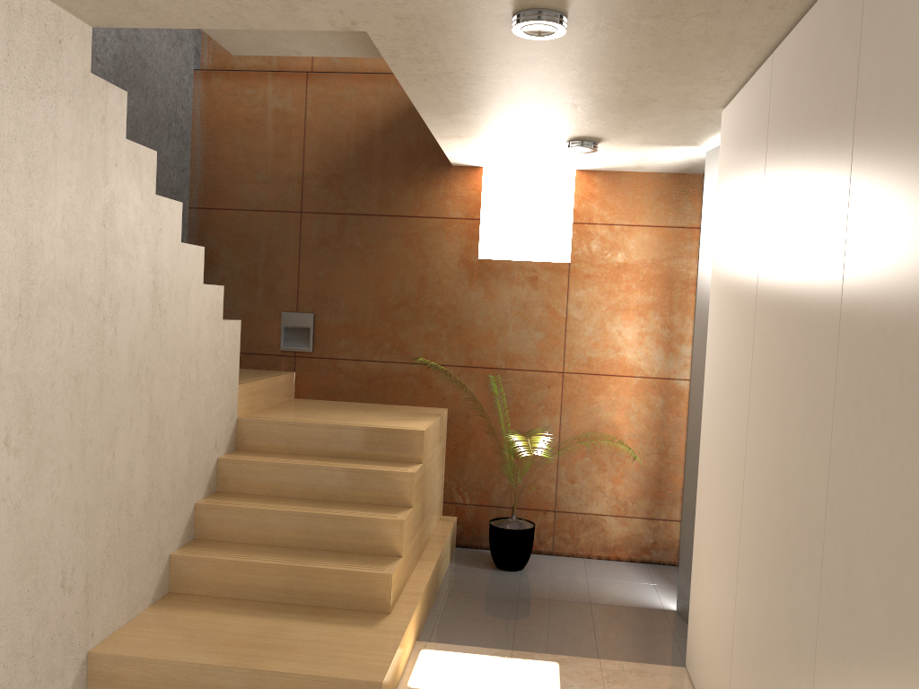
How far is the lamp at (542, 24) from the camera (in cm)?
253.7
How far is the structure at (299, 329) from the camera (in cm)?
540.8
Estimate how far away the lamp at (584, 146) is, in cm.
433.8
